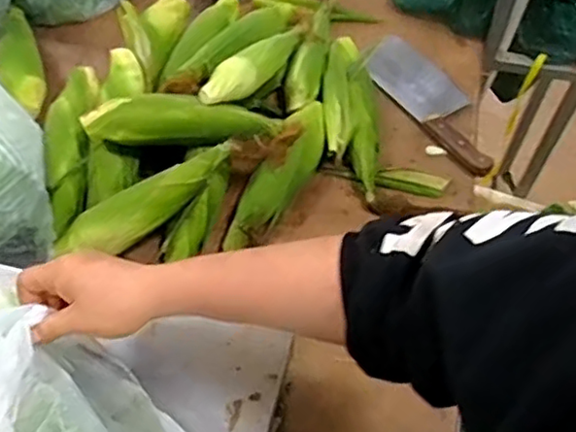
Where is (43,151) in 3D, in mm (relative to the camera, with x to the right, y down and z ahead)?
(-321, -85, 871)

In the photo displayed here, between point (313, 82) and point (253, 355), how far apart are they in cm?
41.7

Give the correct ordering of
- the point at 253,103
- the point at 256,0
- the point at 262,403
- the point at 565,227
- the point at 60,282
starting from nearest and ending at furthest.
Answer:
the point at 565,227, the point at 60,282, the point at 262,403, the point at 253,103, the point at 256,0

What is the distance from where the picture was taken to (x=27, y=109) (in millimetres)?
899

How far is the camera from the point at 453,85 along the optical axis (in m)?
0.99

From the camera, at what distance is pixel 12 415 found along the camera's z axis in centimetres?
51.6

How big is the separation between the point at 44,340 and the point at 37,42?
0.61m

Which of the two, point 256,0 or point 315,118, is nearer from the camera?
point 315,118

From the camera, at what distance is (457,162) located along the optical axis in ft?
2.97

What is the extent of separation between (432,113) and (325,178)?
19.2cm

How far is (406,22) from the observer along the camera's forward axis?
1057 mm

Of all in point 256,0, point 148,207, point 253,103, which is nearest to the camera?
point 148,207

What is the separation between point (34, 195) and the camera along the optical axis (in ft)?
2.66

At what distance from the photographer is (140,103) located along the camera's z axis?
827 millimetres

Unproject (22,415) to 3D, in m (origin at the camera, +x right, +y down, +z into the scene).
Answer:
(-0.202, 0.153, 0.517)

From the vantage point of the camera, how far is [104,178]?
86.6 cm

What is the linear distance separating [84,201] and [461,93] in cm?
57.4

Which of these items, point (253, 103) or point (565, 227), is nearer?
point (565, 227)

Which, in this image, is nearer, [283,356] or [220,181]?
[283,356]

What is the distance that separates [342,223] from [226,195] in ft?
0.53

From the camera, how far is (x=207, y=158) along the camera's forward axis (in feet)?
2.67

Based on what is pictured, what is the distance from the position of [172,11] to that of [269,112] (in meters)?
0.22

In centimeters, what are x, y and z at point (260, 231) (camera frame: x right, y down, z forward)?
(-3.4, 2.0, 84.6)
